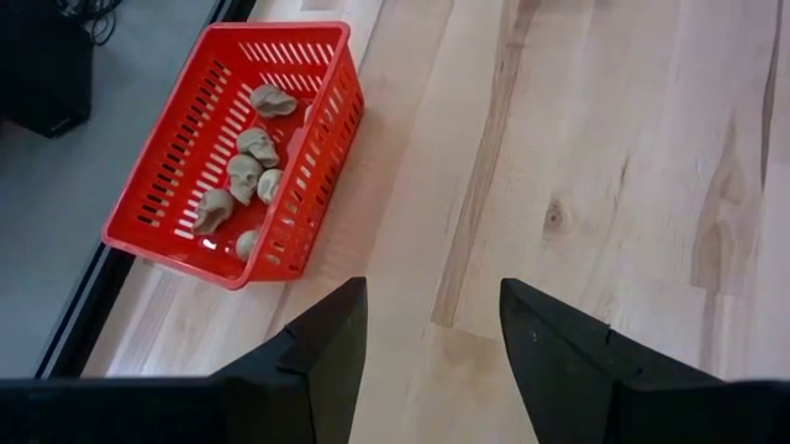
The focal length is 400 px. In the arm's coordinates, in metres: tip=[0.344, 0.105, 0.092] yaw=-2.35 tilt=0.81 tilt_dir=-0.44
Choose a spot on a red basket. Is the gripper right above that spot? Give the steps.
Red basket: pixel (291, 56)
Spot straight below the gripper: (486, 339)
Error right in the picture: about -0.101 m
Error up in the picture: about 0.172 m
Picture right, in the arm's axes = (cos(yaw), sin(yaw)) = (cos(-2.35), sin(-2.35)) = (-0.703, -0.711)
Picture up, in the arm's axes = (-sin(yaw), cos(yaw)) = (0.711, -0.703)
Move = error right * picture right + error up * picture up = -0.101 * (-0.703, -0.711) + 0.172 * (0.711, -0.703) = (0.193, -0.049) m
Goal = tip + move = (0.344, 0.105) + (0.193, -0.049) = (0.537, 0.056) m
Distance to move = sqrt(0.193^2 + (-0.049)^2) = 0.199 m
Lined up (within 0.02 m)? 0.199 >= 0.02, so no
